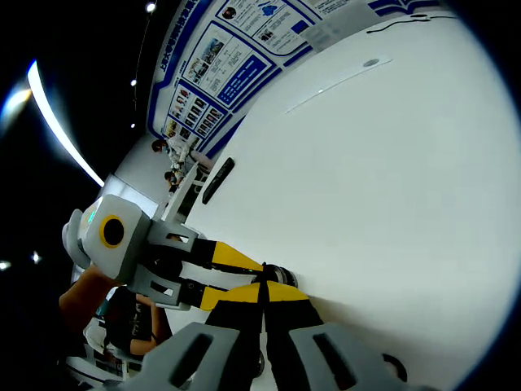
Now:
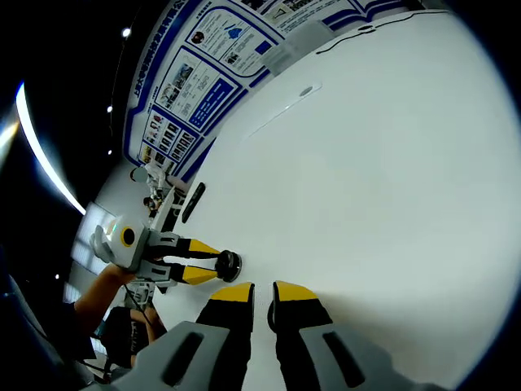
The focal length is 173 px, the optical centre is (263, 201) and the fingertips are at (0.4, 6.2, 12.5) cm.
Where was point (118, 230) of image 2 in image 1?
[96, 223]
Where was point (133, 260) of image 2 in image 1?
[123, 266]
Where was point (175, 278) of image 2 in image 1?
[187, 302]
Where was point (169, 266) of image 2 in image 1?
[179, 283]
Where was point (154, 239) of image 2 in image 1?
[156, 236]
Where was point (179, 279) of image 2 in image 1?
[194, 304]
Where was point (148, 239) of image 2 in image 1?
[148, 235]
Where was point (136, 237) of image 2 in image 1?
[127, 232]
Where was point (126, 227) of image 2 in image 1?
[110, 218]
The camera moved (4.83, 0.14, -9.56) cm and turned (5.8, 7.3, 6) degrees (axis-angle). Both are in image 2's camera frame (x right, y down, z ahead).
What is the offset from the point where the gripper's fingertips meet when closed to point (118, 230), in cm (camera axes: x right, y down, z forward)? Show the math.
Same point in image 1: (96, 223)
Lens distortion: significant, but it mostly cancels in the depth
With the camera's turn undone = (96, 223) rotated by (-5.8, -7.3, -6) degrees = (47, 268)
Parallax in x = 47 − 118 = -71 px
Pixels from centre = 47 − 263 = -216 px
Depth = (focal length × move right − pixels from centre × move ahead) / parallax = (173 × 4.83 − (-216) × (-9.56)) / (-71) = (835.59 − 2064.96) / (-71) = -1229.37 / (-71) = 17.3 cm
Right of the camera ≈ -20.1 cm
Down from the camera ≈ 3.9 cm
Offset = (right, down, depth) − fingertips = (-20.1, 3.9, 17.3) − (0.4, 6.2, 12.5) = (-20.5, -2.3, 4.8) cm
Between the fingers? no
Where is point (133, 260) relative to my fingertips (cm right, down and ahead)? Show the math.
Same point in image 1: (123, 266)
Lens distortion: too large to triangulate
Depth by eye ≈ 17.6 cm
Right of the camera ≈ -17.7 cm
Down from the camera ≈ 8.0 cm
Offset = (right, down, depth) − fingertips = (-17.7, 8.0, 17.6) − (0.4, 6.2, 12.5) = (-18.1, 1.8, 5.1) cm
Between the fingers? no
